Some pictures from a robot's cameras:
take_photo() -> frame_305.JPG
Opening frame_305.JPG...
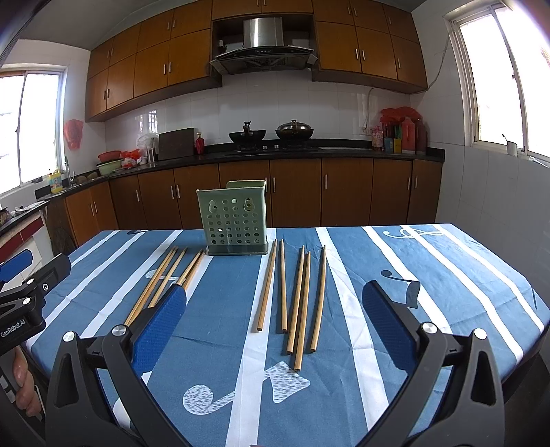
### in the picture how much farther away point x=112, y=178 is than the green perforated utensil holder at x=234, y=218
roughly 1.11 meters

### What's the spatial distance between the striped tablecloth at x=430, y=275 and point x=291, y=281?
roughly 0.27 meters

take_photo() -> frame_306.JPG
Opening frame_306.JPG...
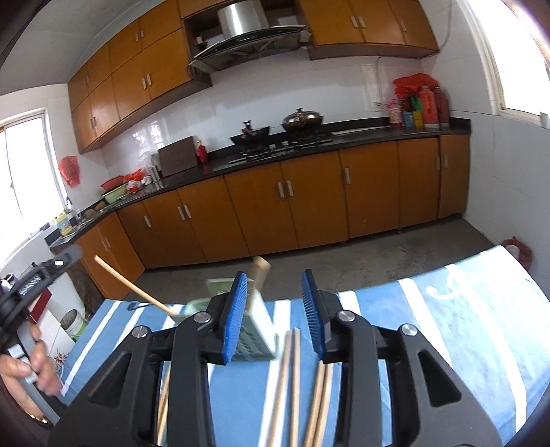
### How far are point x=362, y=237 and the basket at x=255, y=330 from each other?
roughly 1.49 meters

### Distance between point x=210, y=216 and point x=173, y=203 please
roughly 0.31 meters

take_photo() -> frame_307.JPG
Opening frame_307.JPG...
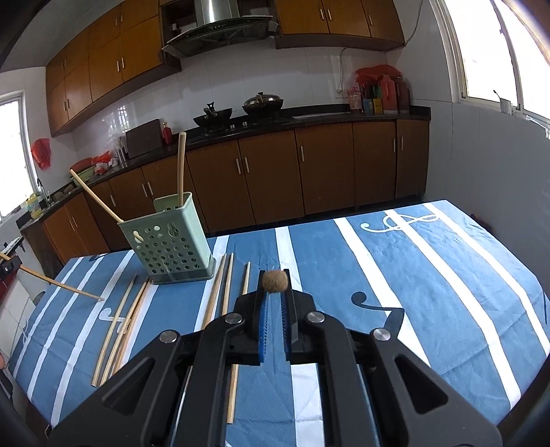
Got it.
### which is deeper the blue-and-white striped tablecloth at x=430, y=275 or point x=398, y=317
the blue-and-white striped tablecloth at x=430, y=275

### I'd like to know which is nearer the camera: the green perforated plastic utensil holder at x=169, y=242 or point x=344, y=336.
point x=344, y=336

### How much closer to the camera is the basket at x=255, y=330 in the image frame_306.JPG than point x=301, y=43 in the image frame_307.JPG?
1.07 meters

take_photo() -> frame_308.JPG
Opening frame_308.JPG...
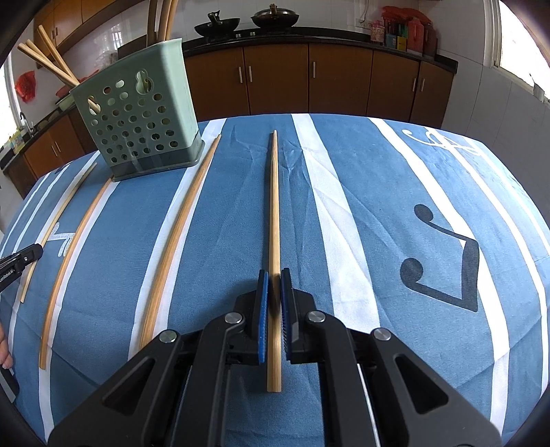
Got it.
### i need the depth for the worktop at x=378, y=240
roughly 0.15 meters

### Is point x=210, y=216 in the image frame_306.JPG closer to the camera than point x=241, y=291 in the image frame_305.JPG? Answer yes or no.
no

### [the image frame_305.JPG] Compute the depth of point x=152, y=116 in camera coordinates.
roughly 1.84 meters

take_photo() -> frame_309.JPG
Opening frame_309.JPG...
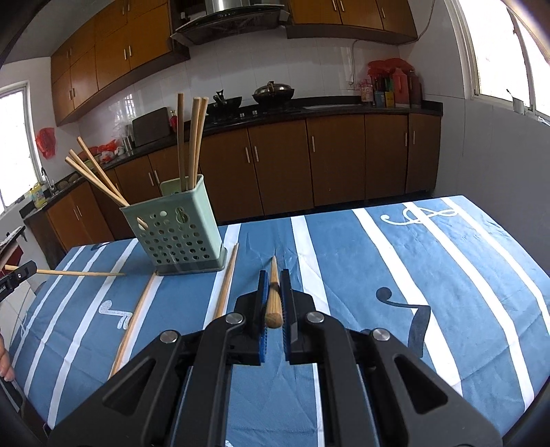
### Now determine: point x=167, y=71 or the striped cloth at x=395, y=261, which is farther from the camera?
point x=167, y=71

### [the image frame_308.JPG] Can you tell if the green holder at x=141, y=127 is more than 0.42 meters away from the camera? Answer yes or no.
no

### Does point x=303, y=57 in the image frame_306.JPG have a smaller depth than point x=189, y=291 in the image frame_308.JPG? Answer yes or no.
no

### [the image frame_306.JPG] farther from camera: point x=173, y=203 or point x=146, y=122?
point x=146, y=122

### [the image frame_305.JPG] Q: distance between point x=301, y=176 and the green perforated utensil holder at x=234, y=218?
roughly 1.18 meters

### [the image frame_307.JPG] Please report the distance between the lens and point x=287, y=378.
roughly 0.19 meters

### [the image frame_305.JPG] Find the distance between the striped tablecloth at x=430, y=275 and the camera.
roughly 0.32 meters

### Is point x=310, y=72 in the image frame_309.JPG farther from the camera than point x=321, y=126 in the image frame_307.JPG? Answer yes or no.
yes

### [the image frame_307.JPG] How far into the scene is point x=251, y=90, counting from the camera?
roughly 1.61 meters

